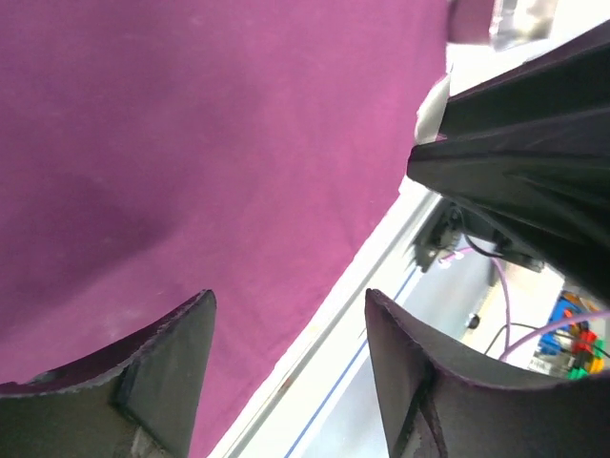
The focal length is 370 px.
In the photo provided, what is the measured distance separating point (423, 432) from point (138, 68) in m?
0.156

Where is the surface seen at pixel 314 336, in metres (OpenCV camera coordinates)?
(0.003, 0.094, 0.335)

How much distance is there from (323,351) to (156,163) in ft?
0.840

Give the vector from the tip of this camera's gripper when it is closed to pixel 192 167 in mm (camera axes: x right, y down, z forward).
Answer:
(-49, -55, 29)

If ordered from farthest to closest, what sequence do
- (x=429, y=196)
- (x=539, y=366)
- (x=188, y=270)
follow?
1. (x=539, y=366)
2. (x=429, y=196)
3. (x=188, y=270)

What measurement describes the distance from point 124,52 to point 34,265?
8.7cm

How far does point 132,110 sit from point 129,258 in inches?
2.55

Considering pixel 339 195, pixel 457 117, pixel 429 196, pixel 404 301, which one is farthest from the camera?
pixel 404 301

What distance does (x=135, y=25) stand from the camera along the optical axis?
0.454 ft

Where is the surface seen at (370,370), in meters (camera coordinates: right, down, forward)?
(0.074, 0.175, 0.467)

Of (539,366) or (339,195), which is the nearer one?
(339,195)

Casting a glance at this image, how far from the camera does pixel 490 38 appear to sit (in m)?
0.303

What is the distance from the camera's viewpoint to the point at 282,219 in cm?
24.2

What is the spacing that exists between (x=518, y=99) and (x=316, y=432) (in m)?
0.393

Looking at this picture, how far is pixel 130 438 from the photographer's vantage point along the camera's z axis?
76mm

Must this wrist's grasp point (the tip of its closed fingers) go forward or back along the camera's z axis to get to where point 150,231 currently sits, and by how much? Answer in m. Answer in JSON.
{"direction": "forward", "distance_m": 0.023}

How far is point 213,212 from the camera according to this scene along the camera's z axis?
7.72 inches

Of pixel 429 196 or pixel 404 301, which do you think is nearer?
pixel 429 196

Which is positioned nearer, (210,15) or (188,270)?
(210,15)

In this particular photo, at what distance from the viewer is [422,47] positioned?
0.307 m

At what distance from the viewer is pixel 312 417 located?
1.267 ft

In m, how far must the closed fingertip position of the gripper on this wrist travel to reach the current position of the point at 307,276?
0.139

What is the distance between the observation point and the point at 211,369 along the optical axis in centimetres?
23.5

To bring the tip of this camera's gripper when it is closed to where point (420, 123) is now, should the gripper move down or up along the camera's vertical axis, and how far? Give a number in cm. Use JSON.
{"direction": "up", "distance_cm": 5.8}

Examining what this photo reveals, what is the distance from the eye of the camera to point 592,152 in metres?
0.078

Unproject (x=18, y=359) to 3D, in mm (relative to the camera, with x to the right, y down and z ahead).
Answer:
(-116, 50, 146)

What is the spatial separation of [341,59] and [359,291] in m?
0.226
